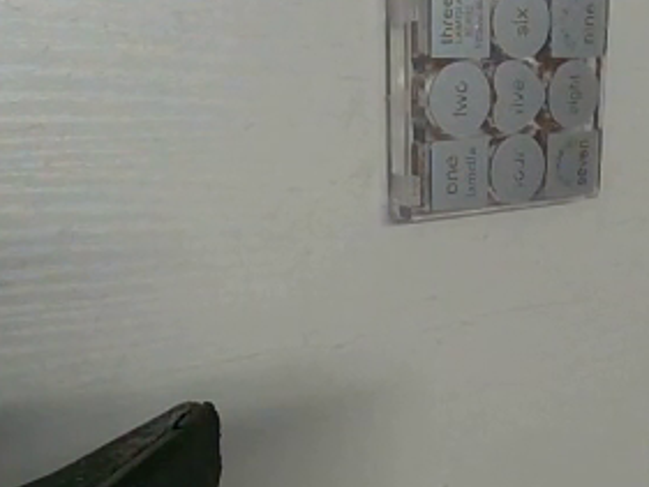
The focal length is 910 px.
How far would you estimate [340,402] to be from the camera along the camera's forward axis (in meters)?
0.261

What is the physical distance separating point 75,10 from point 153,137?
0.032m

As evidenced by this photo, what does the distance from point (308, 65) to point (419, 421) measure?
0.111 meters

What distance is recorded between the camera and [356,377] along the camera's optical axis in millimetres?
262

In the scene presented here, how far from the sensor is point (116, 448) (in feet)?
0.405

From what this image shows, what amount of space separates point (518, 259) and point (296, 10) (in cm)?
10.3

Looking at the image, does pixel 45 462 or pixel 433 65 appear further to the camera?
pixel 433 65

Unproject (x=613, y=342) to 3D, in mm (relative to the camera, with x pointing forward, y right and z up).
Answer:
(308, 101, -35)

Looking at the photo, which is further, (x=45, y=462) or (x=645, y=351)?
(x=645, y=351)

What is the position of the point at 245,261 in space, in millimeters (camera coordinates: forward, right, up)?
(240, -20, -5)

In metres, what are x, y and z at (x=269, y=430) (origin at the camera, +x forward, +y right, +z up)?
(0.252, -0.015, -0.052)

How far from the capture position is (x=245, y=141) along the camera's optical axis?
0.235 m

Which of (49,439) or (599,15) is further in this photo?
(599,15)

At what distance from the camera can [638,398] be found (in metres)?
0.320

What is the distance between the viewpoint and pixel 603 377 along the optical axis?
1.015 ft

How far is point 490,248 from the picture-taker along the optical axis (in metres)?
0.276

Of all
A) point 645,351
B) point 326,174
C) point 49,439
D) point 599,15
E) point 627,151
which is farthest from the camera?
point 645,351

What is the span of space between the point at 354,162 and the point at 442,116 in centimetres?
2.7

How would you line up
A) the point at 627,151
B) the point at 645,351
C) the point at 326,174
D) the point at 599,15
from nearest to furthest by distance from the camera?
the point at 326,174 < the point at 599,15 < the point at 627,151 < the point at 645,351

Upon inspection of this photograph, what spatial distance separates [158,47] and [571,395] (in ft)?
0.580

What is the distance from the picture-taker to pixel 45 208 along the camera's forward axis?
0.216 meters

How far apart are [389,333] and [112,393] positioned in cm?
7.9

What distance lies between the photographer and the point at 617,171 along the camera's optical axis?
29.4 cm
